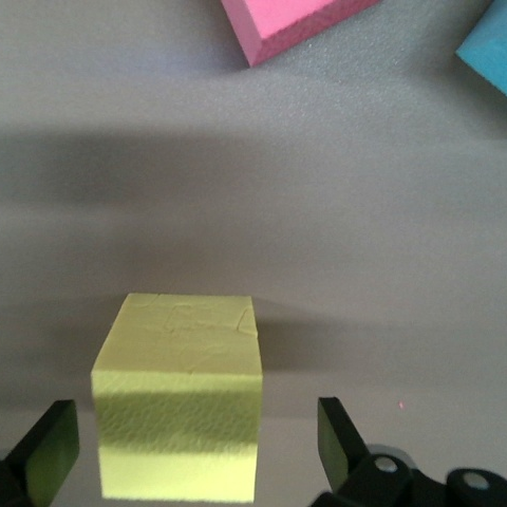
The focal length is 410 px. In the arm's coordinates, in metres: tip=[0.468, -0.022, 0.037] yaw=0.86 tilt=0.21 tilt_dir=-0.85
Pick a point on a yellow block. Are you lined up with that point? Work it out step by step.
Yellow block: at (176, 374)
Going straight down, the gripper lands at: (198, 403)
Offset right in the picture ~ -0.006 m
Offset up in the picture ~ 0.027 m
Picture right, in the arm's axes = (cos(yaw), sin(yaw)) = (cos(0.86), sin(0.86)) = (0.652, 0.758)
Picture up, in the arm's axes = (-sin(yaw), cos(yaw)) = (-0.758, 0.652)
Move = offset right * picture right + offset up * picture up = -0.006 * (0.652, 0.758) + 0.027 * (-0.758, 0.652) = (-0.024, 0.013) m
Target = tip + move = (0.468, -0.022) + (-0.024, 0.013) = (0.444, -0.009) m
Distance to move = sqrt((-0.024)**2 + 0.013**2) = 0.027 m
Lined up (within 0.02 m)? 0.027 >= 0.02, so no
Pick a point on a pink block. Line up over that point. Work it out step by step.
Pink block: at (268, 26)
Going straight down, the gripper lands at: (198, 403)
Offset right in the picture ~ 0.024 m
Offset up in the picture ~ 0.132 m
Picture right, in the arm's axes = (cos(yaw), sin(yaw)) = (cos(0.86), sin(0.86)) = (0.652, 0.758)
Picture up, in the arm's axes = (-sin(yaw), cos(yaw)) = (-0.758, 0.652)
Move = offset right * picture right + offset up * picture up = 0.024 * (0.652, 0.758) + 0.132 * (-0.758, 0.652) = (-0.084, 0.104) m
Target = tip + move = (0.468, -0.022) + (-0.084, 0.104) = (0.384, 0.082) m
Distance to move = sqrt((-0.084)**2 + 0.104**2) = 0.134 m
Lined up before the move (within 0.02 m)? 0.134 >= 0.02, so no
